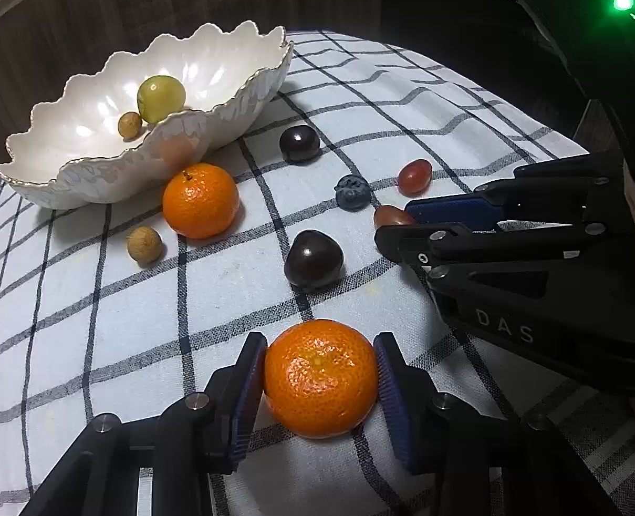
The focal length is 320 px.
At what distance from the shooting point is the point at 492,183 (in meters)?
0.138

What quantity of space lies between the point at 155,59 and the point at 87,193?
25.6cm

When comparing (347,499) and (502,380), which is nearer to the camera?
(347,499)

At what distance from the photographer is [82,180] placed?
0.145 m

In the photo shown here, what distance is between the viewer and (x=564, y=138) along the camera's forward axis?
0.198 m

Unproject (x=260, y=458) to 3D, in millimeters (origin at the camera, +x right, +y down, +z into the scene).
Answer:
(-23, 81, 111)

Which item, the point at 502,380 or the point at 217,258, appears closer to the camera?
the point at 502,380

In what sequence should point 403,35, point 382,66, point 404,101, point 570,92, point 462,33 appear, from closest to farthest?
point 404,101 < point 382,66 < point 570,92 < point 462,33 < point 403,35

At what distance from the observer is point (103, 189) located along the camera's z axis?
6.33 inches

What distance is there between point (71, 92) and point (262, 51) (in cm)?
23.2

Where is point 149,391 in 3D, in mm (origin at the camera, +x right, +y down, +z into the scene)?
(-80, 63, 129)

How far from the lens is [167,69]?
30.9 centimetres

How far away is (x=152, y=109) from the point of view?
0.776 ft

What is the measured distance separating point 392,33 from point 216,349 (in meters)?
0.864

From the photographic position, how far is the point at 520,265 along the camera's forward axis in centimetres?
7.6

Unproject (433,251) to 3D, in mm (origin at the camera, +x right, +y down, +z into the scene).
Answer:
(44, -2, 118)

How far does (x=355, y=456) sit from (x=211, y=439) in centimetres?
6.9

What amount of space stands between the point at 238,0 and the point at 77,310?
2.422 feet

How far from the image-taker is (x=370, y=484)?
10.2 centimetres

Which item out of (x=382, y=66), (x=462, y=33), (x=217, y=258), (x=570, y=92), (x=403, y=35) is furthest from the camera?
(x=403, y=35)

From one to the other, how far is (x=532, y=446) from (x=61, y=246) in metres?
0.286

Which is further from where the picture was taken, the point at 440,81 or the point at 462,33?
the point at 462,33

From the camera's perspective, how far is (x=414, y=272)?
16.1 centimetres
